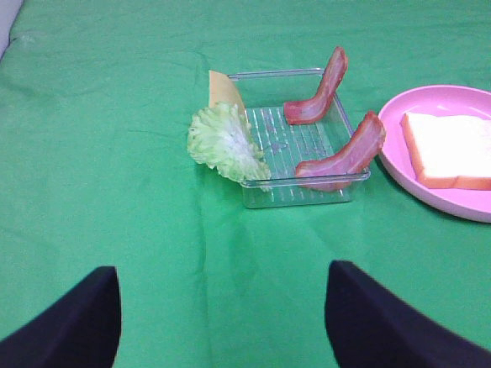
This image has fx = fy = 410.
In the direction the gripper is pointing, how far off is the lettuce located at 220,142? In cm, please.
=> 32.2 centimeters
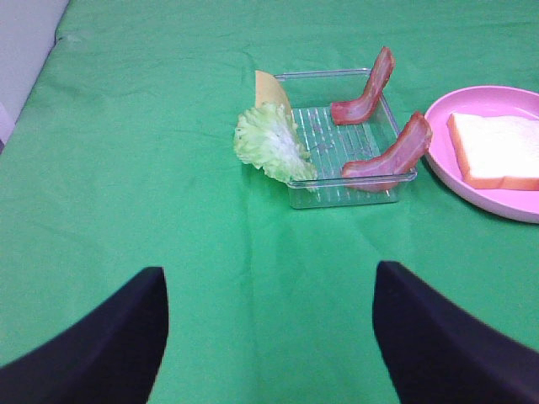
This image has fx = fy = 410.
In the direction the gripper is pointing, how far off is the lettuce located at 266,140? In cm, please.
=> 32.4 centimeters
